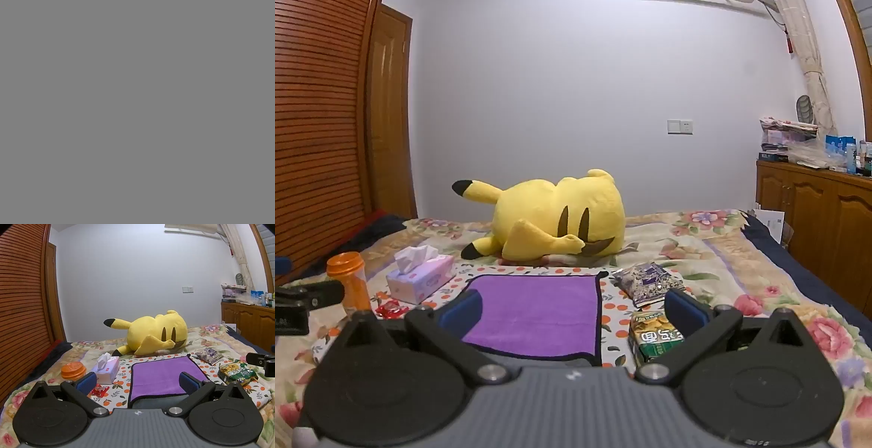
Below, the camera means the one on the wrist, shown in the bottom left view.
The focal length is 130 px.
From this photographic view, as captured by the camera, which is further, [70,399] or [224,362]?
[224,362]

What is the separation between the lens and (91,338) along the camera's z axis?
190.5 cm

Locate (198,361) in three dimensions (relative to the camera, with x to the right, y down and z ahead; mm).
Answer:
(289, 89, 572)

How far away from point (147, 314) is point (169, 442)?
1.819 m

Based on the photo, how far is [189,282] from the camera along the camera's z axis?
1.644 meters

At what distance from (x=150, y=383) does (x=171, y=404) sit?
0.475 ft

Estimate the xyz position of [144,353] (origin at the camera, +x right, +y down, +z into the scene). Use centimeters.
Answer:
(3.2, 5.9, 73.0)

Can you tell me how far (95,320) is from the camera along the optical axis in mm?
1818

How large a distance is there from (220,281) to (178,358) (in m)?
1.849

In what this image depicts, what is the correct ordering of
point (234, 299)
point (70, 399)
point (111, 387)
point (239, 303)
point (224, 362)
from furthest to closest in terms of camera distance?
1. point (234, 299)
2. point (239, 303)
3. point (224, 362)
4. point (111, 387)
5. point (70, 399)

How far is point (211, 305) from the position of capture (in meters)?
1.735

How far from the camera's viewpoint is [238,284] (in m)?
1.515

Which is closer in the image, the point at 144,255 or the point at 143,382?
the point at 143,382

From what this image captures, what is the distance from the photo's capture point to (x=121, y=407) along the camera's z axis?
35.6 centimetres

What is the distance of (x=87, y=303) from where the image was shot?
1.742 metres

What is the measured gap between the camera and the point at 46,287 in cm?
74.0

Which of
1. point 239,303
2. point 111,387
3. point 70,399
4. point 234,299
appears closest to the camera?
point 70,399

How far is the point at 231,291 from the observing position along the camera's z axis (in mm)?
1409

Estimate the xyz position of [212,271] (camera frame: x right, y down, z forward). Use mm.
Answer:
(1182, -1144, 1565)

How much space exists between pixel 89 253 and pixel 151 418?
84.64 inches

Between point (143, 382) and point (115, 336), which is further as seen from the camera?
point (115, 336)

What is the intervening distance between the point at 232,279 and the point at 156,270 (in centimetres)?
138.1

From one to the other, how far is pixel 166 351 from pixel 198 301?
1.379 m
